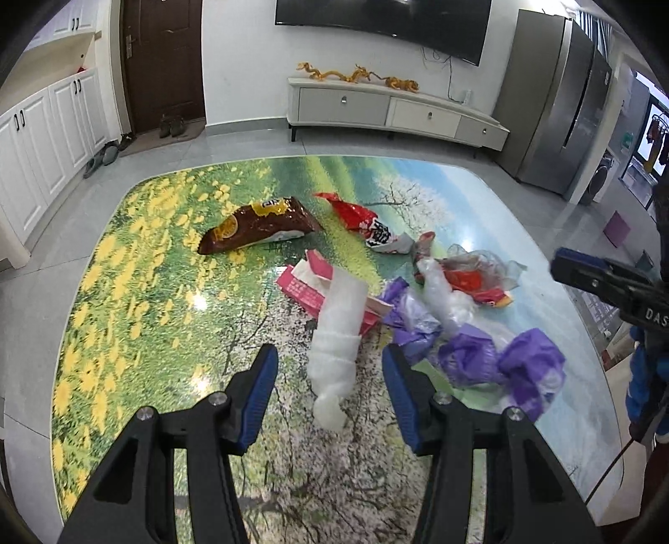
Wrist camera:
Compute the depth of pixel (179, 478) in camera coordinates.
Answer: The scene depth at pixel (179, 478) is 10.5 cm.
How far into the scene is pixel (153, 273), counting from the camera?
Answer: Along the camera's viewing axis, pixel (153, 273) is 19.9 cm out.
Is pixel (119, 278) nearer to the camera than pixel (453, 338), or the other way round?
Answer: Between pixel (453, 338) and pixel (119, 278), the one that comes first in depth is pixel (453, 338).
what depth is pixel (420, 250) at
Answer: From the lens, pixel (420, 250) is about 22.3 cm away.
Estimate depth: pixel (414, 241).
Answer: The camera is separated from pixel (414, 241) by 23.3 cm.
Between pixel (119, 278) and pixel (414, 241), what's the distance?
Answer: As the crow flies, pixel (119, 278) to pixel (414, 241) is 29.3 cm.
